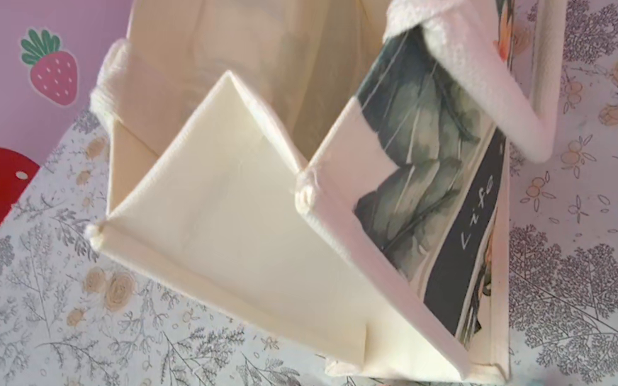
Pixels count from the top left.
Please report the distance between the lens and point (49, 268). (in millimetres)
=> ~557 millimeters
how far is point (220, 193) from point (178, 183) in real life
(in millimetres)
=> ~15 millimeters
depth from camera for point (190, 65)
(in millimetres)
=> ~234 millimeters
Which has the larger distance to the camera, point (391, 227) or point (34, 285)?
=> point (34, 285)
